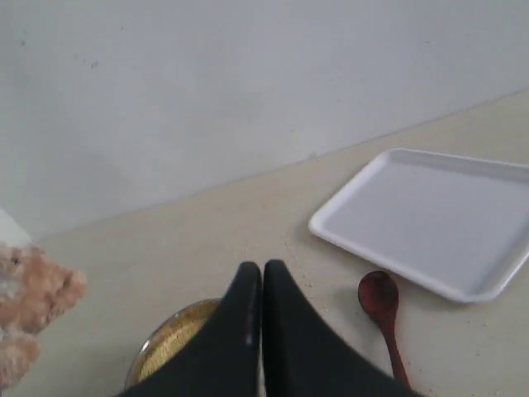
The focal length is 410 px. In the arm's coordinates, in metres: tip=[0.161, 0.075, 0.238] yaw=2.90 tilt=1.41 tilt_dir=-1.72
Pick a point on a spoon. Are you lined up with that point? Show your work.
Spoon: at (377, 289)
Spot straight below the gripper: below the picture
Gap right in the picture ≈ 0.004 m
Gap up in the picture ≈ 0.211 m
Picture right, in the arm's axes = (cos(yaw), sin(yaw)) = (cos(2.90), sin(2.90)) = (-0.971, 0.239)
Picture up, in the arm's axes = (-sin(yaw), cos(yaw)) = (-0.239, -0.971)
Move = gap right * picture right + gap up * picture up = 0.004 * (-0.971, 0.239) + 0.211 * (-0.239, -0.971) = (-0.054, -0.204) m
New position = tip + move = (0.161, 0.075) + (-0.054, -0.204) = (0.107, -0.129) m
Length of the move = sqrt((-0.054)^2 + (-0.204)^2) = 0.211 m
Lined up (within 0.02 m)? 0.211 >= 0.02, so no
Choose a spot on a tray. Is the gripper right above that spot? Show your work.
Tray: at (440, 219)
Spot straight below the gripper: below the picture
Gap right in the picture ≈ 0.095 m
Gap up in the picture ≈ 0.297 m
Picture right, in the arm's axes = (cos(yaw), sin(yaw)) = (cos(2.90), sin(2.90)) = (-0.971, 0.239)
Picture up, in the arm's axes = (-sin(yaw), cos(yaw)) = (-0.239, -0.971)
Move = gap right * picture right + gap up * picture up = 0.095 * (-0.971, 0.239) + 0.297 * (-0.239, -0.971) = (-0.163, -0.266) m
New position = tip + move = (0.161, 0.075) + (-0.163, -0.266) = (-0.002, -0.191) m
Length of the move = sqrt((-0.163)^2 + (-0.266)^2) = 0.312 m
Lined up (within 0.02 m)? 0.312 >= 0.02, so no
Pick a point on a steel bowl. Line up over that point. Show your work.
Steel bowl: at (180, 327)
Spot straight below the gripper: below the picture
Gap right in the picture ≈ -0.210 m
Gap up in the picture ≈ 0.222 m
Picture right, in the arm's axes = (cos(yaw), sin(yaw)) = (cos(2.90), sin(2.90)) = (-0.971, 0.239)
Picture up, in the arm's axes = (-sin(yaw), cos(yaw)) = (-0.239, -0.971)
Move = gap right * picture right + gap up * picture up = -0.210 * (-0.971, 0.239) + 0.222 * (-0.239, -0.971) = (0.151, -0.266) m
New position = tip + move = (0.161, 0.075) + (0.151, -0.266) = (0.312, -0.191) m
Length of the move = sqrt(0.151^2 + (-0.266)^2) = 0.306 m
Lined up before the move (within 0.02 m)? 0.306 >= 0.02, so no
